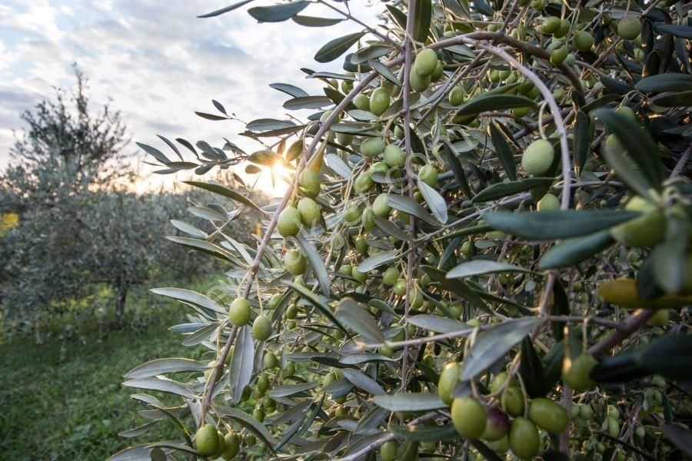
Q: camera to the ripening olive at (468, 417) distance pls
Use inches.
A: 10.0 inches
Q: Identify the one closer to the camera: the green olive at (641, 230) or pixel (360, 320).
A: the green olive at (641, 230)
Q: Depth reading at pixel (683, 344)? Use inches.
A: 9.0 inches
Q: Camera-to-pixel (675, 358) range? Use inches.
A: 9.0 inches
Q: What depth does the camera see pixel (577, 224) at? Use inches.
A: 8.8 inches
Q: What's the as-the-crow-flies distance from the ripening olive at (468, 417) to the green olive at (641, 230)? Use inches.
A: 5.0 inches
